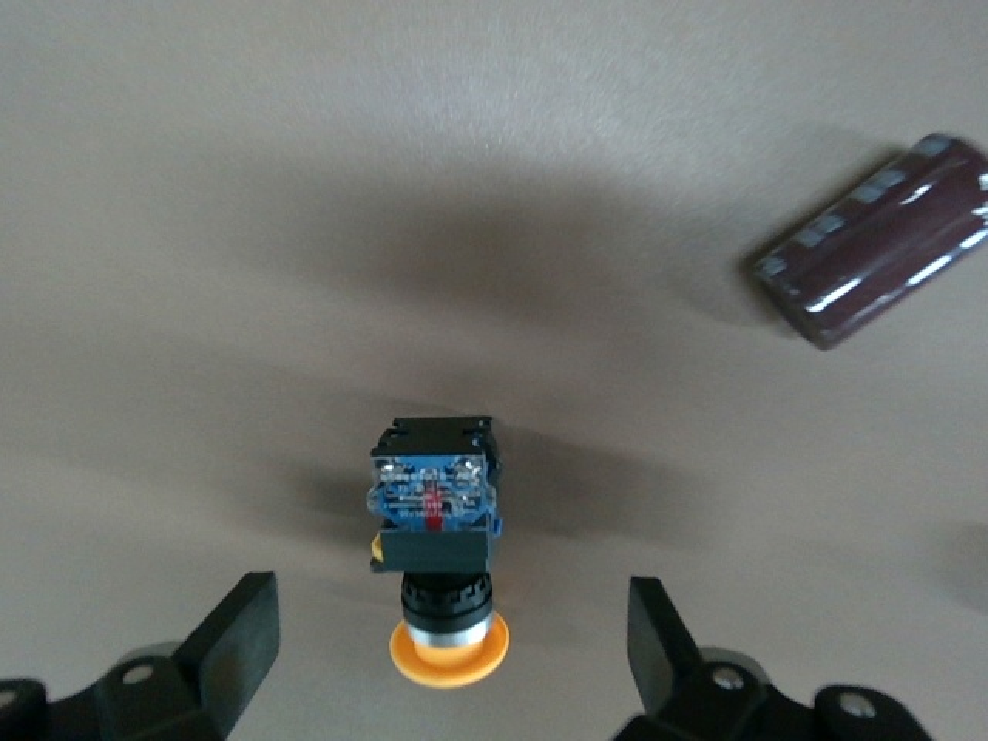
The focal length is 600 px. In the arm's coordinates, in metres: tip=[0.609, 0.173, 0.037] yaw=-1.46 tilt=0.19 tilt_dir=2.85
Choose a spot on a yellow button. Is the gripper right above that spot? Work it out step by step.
Yellow button: at (436, 542)
Spot straight below the gripper: (464, 561)
Error right in the picture: about -0.007 m
Error up in the picture: about 0.007 m
Picture right, in the arm's axes = (cos(yaw), sin(yaw)) = (cos(-1.46), sin(-1.46)) = (0.111, -0.994)
Picture up, in the arm's axes = (-sin(yaw), cos(yaw)) = (0.994, 0.111)
Move = error right * picture right + error up * picture up = -0.007 * (0.111, -0.994) + 0.007 * (0.994, 0.111) = (0.006, 0.008) m
New position = tip + move = (0.609, 0.173) + (0.006, 0.008) = (0.615, 0.181) m
Distance to move = sqrt(0.006^2 + 0.008^2) = 0.010 m
Lined up (within 0.02 m)? 0.010 < 0.02, so yes
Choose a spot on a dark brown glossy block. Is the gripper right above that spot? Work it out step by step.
Dark brown glossy block: at (877, 238)
Spot straight below the gripper: (464, 561)
Error right in the picture: about 0.105 m
Error up in the picture: about 0.093 m
Picture right, in the arm's axes = (cos(yaw), sin(yaw)) = (cos(-1.46), sin(-1.46)) = (0.111, -0.994)
Picture up, in the arm's axes = (-sin(yaw), cos(yaw)) = (0.994, 0.111)
Move = error right * picture right + error up * picture up = 0.105 * (0.111, -0.994) + 0.093 * (0.994, 0.111) = (0.104, -0.094) m
New position = tip + move = (0.609, 0.173) + (0.104, -0.094) = (0.713, 0.079) m
Distance to move = sqrt(0.104^2 + (-0.094)^2) = 0.140 m
Lined up (within 0.02 m)? 0.140 >= 0.02, so no
